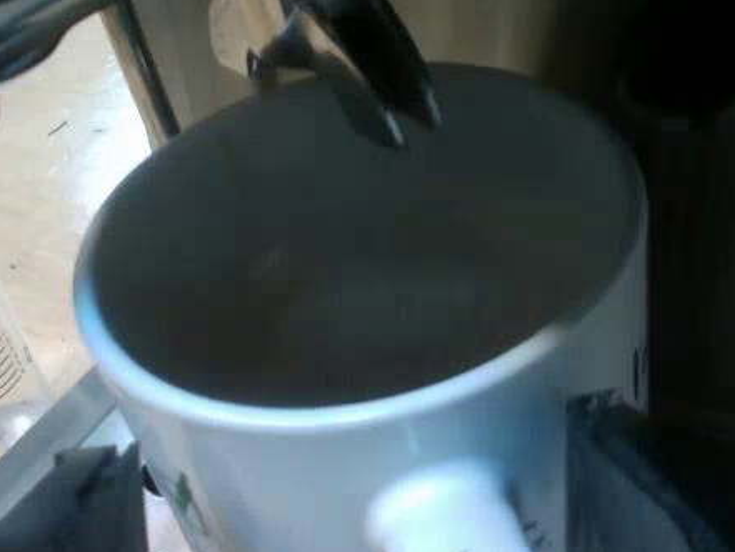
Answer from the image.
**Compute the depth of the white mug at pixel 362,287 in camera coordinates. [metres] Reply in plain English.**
In this image, the depth of the white mug at pixel 362,287 is roughly 0.172 m.

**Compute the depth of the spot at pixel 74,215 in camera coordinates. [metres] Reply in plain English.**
In this image, the depth of the spot at pixel 74,215 is roughly 0.435 m.

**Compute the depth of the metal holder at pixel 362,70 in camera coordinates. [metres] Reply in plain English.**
In this image, the depth of the metal holder at pixel 362,70 is roughly 0.136 m.

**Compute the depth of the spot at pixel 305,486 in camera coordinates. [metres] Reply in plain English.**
In this image, the depth of the spot at pixel 305,486 is roughly 0.119 m.

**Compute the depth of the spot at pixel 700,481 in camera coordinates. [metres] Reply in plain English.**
In this image, the depth of the spot at pixel 700,481 is roughly 0.093 m.

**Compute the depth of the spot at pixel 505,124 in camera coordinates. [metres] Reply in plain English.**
In this image, the depth of the spot at pixel 505,124 is roughly 0.158 m.

